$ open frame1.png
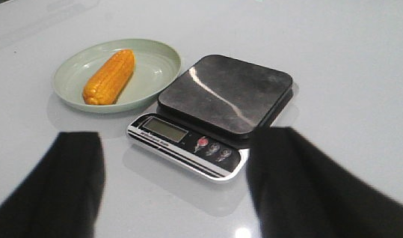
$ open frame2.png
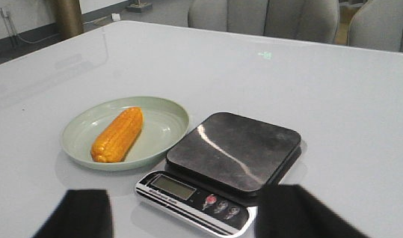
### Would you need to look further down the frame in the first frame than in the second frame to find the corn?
no

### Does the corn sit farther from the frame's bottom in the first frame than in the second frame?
yes

